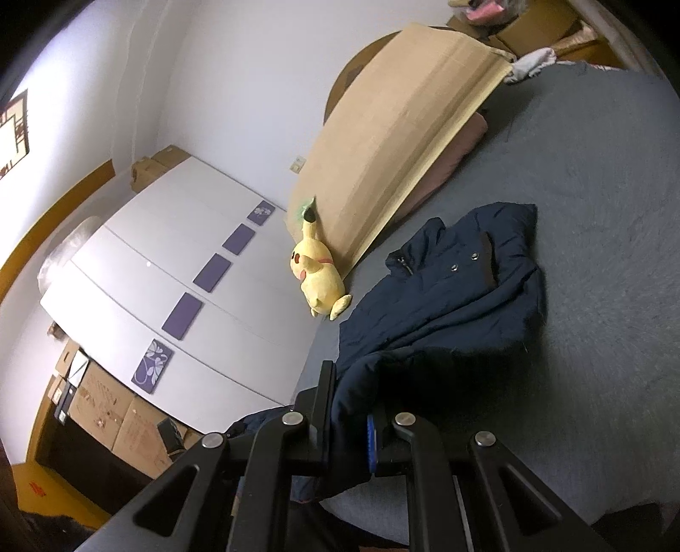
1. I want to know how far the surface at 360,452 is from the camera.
~8.0 cm
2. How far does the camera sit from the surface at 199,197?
~176.0 cm
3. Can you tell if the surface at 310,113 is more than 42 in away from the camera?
Yes
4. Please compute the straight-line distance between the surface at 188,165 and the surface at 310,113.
~121.2 cm
